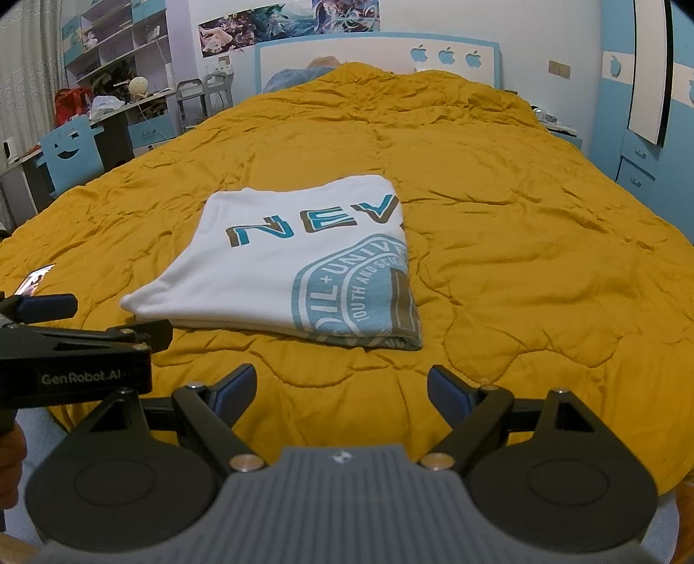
**Question:** How far into the scene is the point at (281,241), counting from the camera, in inches? No need to be exact.
**Answer:** 13 inches

**Question:** Say which is more distant from the camera: the point at (590,224) or the point at (330,87).
**Answer:** the point at (330,87)

**Question:** Is the gap between the camera and the point at (444,50) smaller than 150 inches?
**Answer:** yes

**Question:** The point at (332,121) is how far from the camera, in inches? No need to be exact.
**Answer:** 44 inches

**Question:** Find the distance between the point at (455,113) and the camera. (in inches) No need to be exact.
**Answer:** 44 inches

**Question:** What's the camera depth reading for the point at (72,285), in inches? No need to be exact.
**Answer:** 12 inches

**Question:** What is the Euclidean distance between the point at (590,224) and the point at (455,113), in inches? No need to be exact.
**Answer:** 38 inches

**Question:** How long would a straight line from the point at (72,285) to the point at (281,241) be, in inches? No need to be exact.
**Answer:** 12 inches

